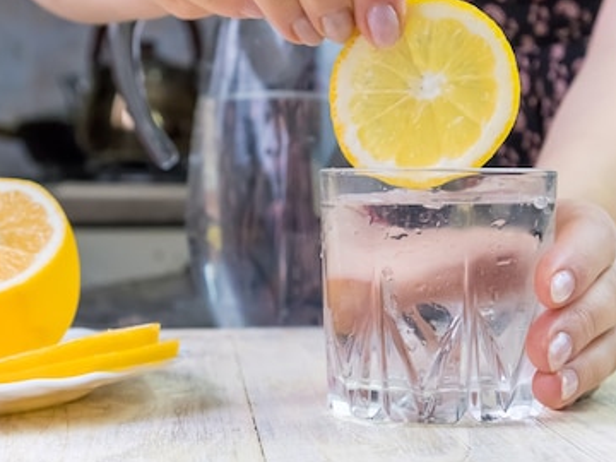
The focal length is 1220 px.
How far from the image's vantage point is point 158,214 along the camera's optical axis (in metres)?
2.39

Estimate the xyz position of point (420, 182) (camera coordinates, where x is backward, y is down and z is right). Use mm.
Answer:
(-580, -23, 53)

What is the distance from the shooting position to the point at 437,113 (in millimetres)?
627

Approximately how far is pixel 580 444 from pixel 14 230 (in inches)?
14.9

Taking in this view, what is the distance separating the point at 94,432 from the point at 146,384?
5.3 inches

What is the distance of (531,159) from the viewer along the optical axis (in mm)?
1261

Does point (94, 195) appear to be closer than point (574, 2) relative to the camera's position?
No

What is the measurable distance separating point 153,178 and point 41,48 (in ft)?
2.53

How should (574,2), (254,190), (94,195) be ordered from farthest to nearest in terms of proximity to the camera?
(94,195) → (574,2) → (254,190)

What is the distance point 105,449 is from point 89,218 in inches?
72.4

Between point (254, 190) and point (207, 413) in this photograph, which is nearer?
point (207, 413)

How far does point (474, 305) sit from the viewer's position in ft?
1.98

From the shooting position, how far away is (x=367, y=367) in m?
0.62

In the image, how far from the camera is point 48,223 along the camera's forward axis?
0.75 m

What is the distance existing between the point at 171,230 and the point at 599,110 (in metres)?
1.58

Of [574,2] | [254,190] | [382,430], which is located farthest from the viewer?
[574,2]

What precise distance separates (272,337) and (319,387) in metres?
0.22

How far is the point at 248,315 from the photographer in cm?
105

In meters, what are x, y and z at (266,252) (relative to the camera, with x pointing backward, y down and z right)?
(-1.02, 0.02, -0.04)

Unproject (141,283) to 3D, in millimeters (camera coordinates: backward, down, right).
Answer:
(-1638, 70, -223)

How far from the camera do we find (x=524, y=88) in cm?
129

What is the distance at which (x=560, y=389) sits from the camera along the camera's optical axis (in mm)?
609

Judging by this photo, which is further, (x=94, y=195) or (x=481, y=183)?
(x=94, y=195)
